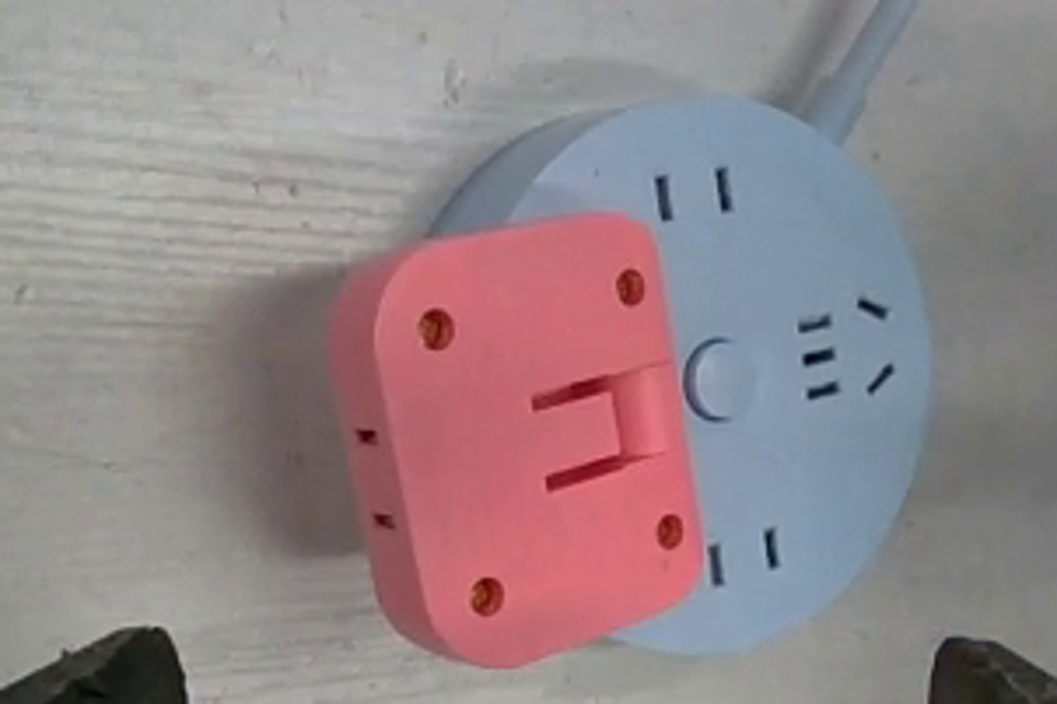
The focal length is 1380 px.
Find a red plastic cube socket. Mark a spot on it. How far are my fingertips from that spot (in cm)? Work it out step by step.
Where the fingertips would meet: at (550, 669), depth ~ 14.9 cm
Red plastic cube socket: at (505, 376), depth ~ 20.3 cm
Forward = object depth - fingertip depth = 20.3 - 14.9 = 5.4 cm
Right of the fingertips ~ -0.9 cm
Down from the fingertips ~ -3.7 cm
Straight-line distance = sqrt(forward**2 + right**2 + down**2) = sqrt(5.4**2 + (-0.9)**2 + (-3.7)**2) = 6.6 cm
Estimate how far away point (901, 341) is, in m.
0.27
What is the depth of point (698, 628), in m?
0.25
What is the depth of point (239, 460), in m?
0.23
